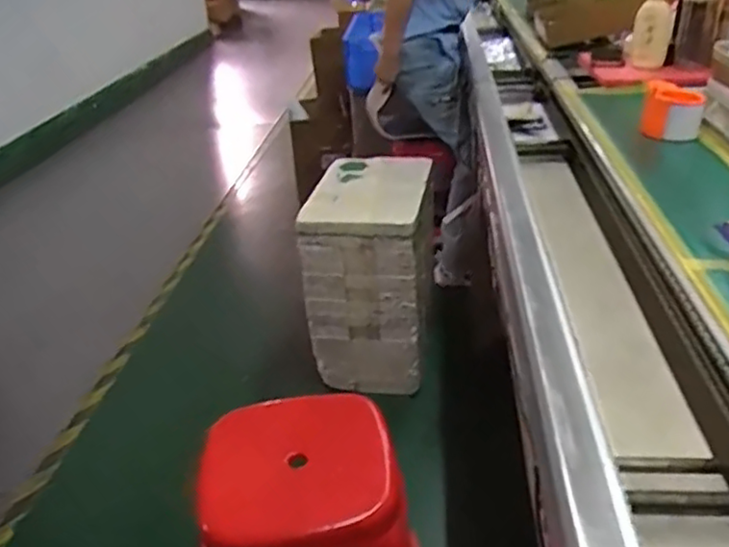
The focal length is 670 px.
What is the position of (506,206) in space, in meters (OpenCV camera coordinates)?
(0.195, -0.093, 0.923)

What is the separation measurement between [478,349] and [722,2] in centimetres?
90.5

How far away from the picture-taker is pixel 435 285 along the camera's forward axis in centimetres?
207.6

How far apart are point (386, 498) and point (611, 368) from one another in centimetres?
33.4

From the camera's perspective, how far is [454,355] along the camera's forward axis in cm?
169.2

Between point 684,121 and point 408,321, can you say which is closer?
point 684,121

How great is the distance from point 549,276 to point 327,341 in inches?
38.58

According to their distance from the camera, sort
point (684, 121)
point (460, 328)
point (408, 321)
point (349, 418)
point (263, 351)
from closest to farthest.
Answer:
point (349, 418)
point (684, 121)
point (408, 321)
point (460, 328)
point (263, 351)

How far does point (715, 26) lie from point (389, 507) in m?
1.196

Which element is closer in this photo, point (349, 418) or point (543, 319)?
point (543, 319)

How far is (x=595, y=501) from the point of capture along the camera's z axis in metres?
0.467

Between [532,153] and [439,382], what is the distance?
2.063 feet

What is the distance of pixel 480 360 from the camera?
1580 mm

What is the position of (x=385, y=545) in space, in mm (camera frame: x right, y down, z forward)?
(28, 365, 900)

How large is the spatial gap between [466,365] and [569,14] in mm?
1274

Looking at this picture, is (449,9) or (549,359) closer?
(549,359)

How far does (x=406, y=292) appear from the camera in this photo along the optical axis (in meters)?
1.565

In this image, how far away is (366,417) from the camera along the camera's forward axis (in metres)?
1.005

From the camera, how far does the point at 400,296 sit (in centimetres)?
158.0

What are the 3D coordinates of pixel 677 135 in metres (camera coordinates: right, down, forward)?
(0.527, -0.233, 1.128)

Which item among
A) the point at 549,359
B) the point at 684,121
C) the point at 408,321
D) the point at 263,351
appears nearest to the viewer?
the point at 549,359

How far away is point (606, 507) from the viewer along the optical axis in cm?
46.1

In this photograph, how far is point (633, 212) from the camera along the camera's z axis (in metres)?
0.916
